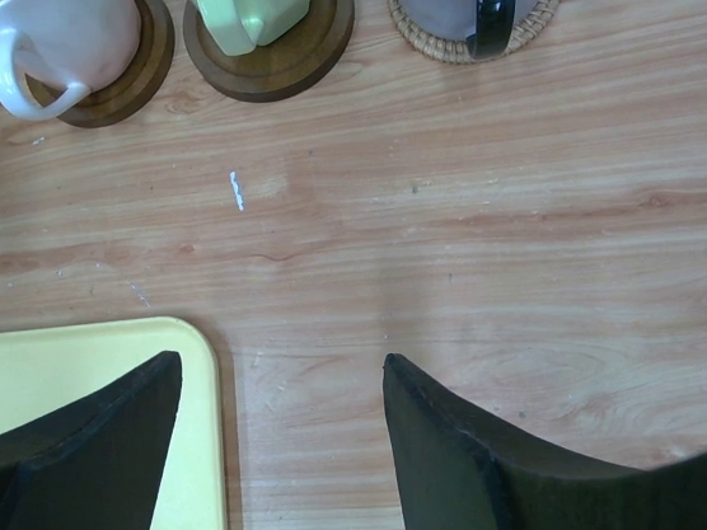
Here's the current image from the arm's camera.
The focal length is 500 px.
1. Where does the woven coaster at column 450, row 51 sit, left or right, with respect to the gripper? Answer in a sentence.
To bring the tool in line with the woven coaster at column 450, row 51, nudge it right.
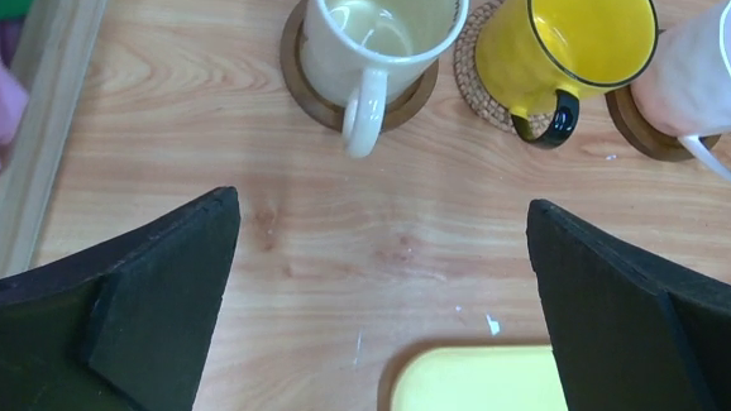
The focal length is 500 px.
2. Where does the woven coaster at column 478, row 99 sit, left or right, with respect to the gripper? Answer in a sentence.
To bring the tool in line with the woven coaster at column 478, row 99, nudge it right.
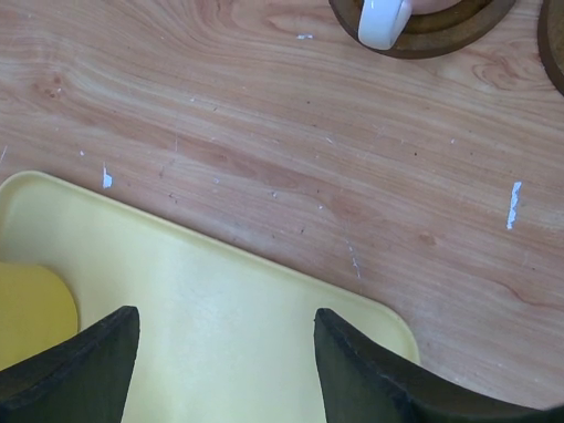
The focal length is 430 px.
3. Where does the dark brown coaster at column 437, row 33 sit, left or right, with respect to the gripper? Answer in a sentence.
To bring the tool in line with the dark brown coaster at column 437, row 33, nudge it right.
